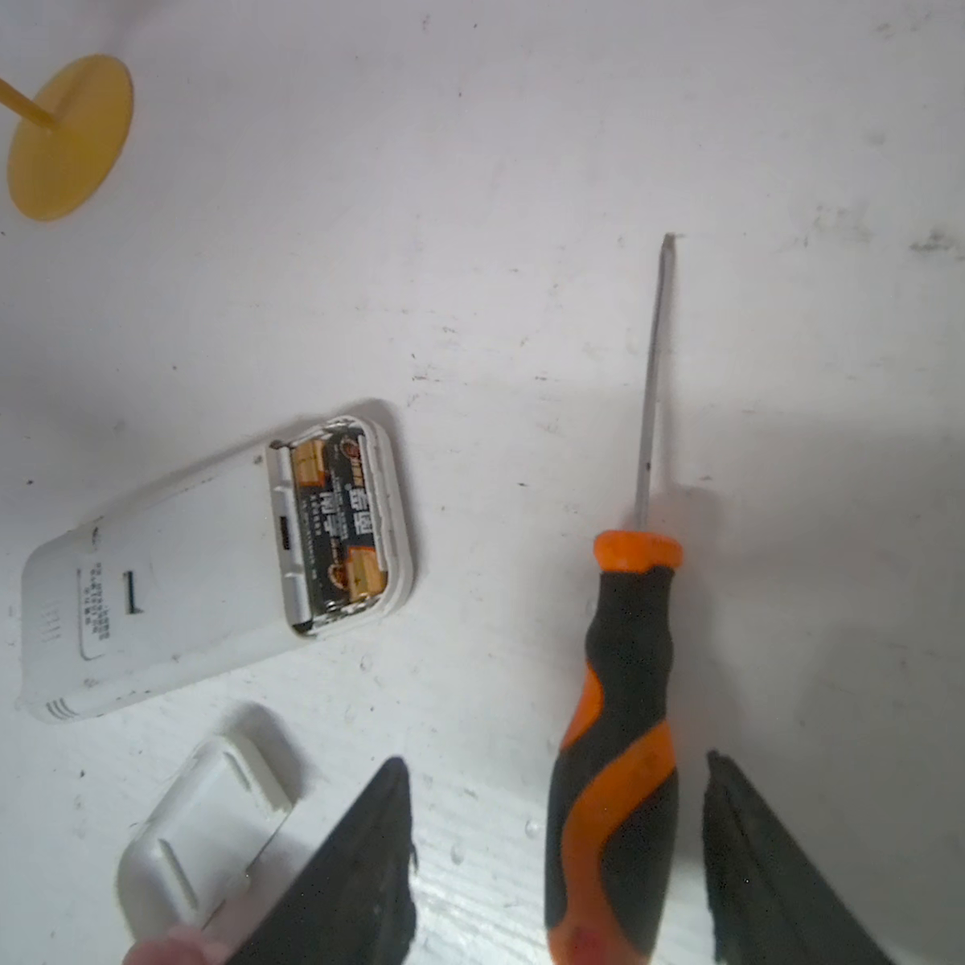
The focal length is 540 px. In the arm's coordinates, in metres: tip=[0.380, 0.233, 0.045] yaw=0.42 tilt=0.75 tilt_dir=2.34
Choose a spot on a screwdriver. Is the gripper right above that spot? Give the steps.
Screwdriver: at (624, 668)
Spot straight below the gripper: (573, 763)
Error right in the picture ~ 0.011 m
Error up in the picture ~ 0.017 m
Picture right, in the arm's axes = (cos(yaw), sin(yaw)) = (cos(0.42), sin(0.42)) = (0.913, 0.408)
Picture up, in the arm's axes = (-sin(yaw), cos(yaw)) = (-0.408, 0.913)
Move = error right * picture right + error up * picture up = 0.011 * (0.913, 0.408) + 0.017 * (-0.408, 0.913) = (0.003, 0.020) m
Goal = tip + move = (0.380, 0.233) + (0.003, 0.020) = (0.383, 0.253) m
Length of the move = sqrt(0.003**2 + 0.020**2) = 0.02022 m
Lined up (within 0.02 m)? 0.02022 >= 0.02, so no
